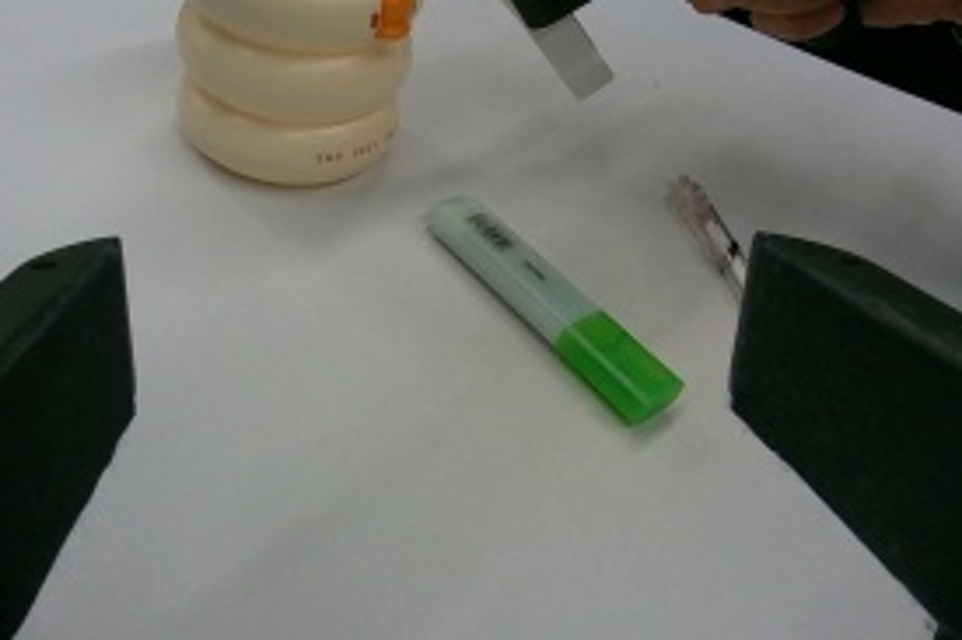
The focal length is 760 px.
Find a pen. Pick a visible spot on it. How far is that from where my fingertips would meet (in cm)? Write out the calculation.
Where the fingertips would meet: pixel (438, 270), depth ≈ 11.4 cm
Pen: pixel (589, 337), depth ≈ 27.0 cm
Forward = object depth - fingertip depth = 27.0 - 11.4 = 15.6 cm
Right of the fingertips ≈ 6.7 cm
Down from the fingertips ≈ 3.4 cm
Straight-line distance = √(forward² + right² + down²) = √(15.6² + 6.7² + 3.4²) = 17.3 cm
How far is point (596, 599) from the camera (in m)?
0.212
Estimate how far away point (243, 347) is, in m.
0.263
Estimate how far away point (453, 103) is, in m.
0.418
